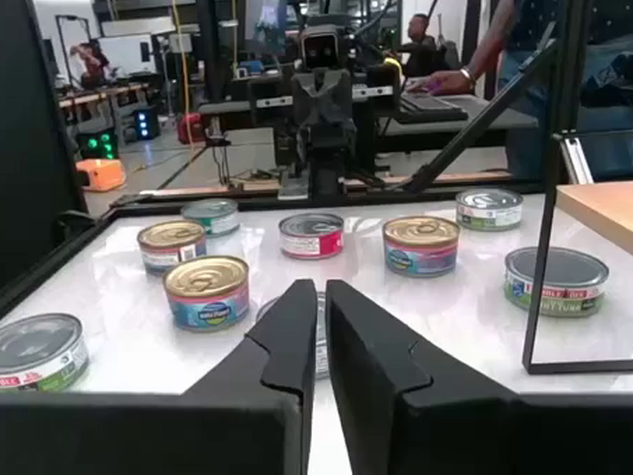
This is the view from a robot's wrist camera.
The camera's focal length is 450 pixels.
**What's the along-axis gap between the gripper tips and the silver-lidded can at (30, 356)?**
20.3cm

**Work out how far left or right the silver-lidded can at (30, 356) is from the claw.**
20.7cm left

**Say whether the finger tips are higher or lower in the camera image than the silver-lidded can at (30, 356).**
higher

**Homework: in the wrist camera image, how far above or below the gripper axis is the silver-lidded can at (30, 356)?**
16.2cm down

